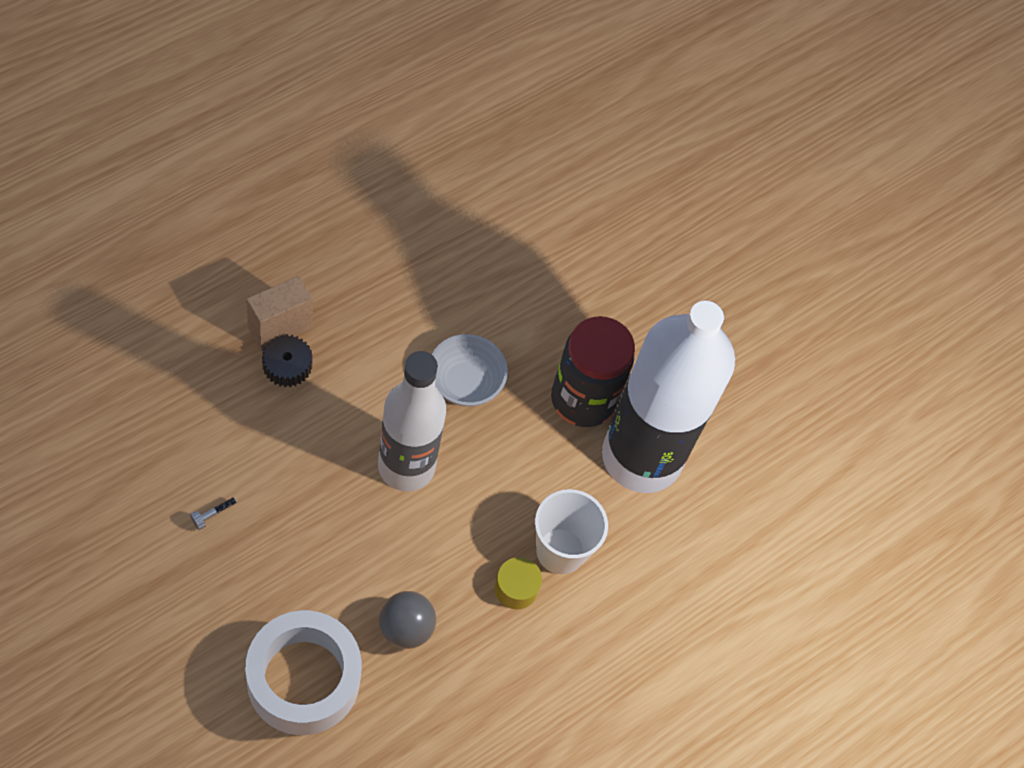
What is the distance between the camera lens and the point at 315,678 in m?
1.628

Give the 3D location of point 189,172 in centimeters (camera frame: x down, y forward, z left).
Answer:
(-23.6, 186.2, 35.9)

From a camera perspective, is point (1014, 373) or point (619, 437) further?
point (1014, 373)

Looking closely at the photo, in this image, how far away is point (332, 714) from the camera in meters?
1.567

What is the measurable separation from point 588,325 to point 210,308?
414mm

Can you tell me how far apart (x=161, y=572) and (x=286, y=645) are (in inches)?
5.74

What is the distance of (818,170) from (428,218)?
0.467m

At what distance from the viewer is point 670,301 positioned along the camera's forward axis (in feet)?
6.104

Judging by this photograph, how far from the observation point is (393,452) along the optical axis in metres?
1.649

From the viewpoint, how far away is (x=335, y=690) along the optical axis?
1.576 m

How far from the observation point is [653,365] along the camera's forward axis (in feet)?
5.080

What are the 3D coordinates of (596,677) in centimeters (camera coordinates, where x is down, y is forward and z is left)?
(29.2, 166.1, -8.4)

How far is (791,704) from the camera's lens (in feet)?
5.485

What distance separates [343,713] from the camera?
5.236 feet

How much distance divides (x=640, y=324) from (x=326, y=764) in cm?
59.0

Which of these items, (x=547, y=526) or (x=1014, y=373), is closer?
(x=547, y=526)
